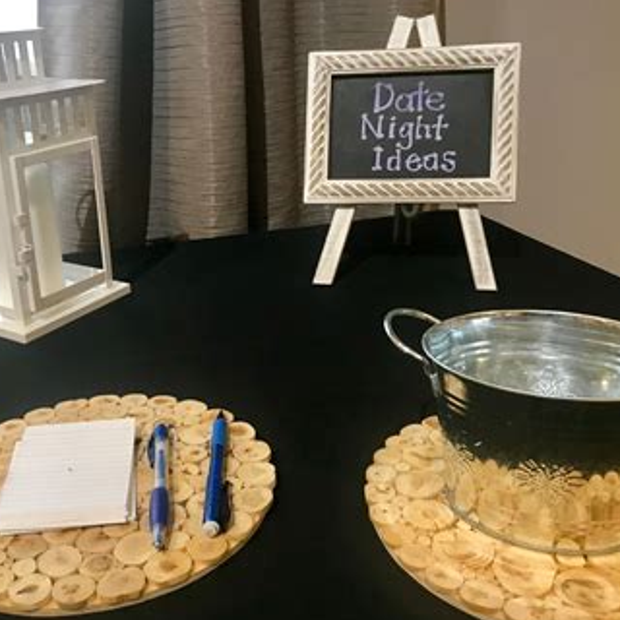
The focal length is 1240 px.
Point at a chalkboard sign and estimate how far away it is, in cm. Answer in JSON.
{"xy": [413, 124], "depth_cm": 136.4}
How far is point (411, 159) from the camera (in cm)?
137.1
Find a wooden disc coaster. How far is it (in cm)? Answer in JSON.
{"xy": [90, 549], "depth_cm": 91.3}
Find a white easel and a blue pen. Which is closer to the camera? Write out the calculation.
White easel: at (464, 208), depth ≈ 137.1 cm
Blue pen: at (159, 485), depth ≈ 96.4 cm
Compare the depths: 96.4 < 137.1
Closer to the camera: blue pen
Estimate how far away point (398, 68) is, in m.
1.361
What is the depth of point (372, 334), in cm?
124.4
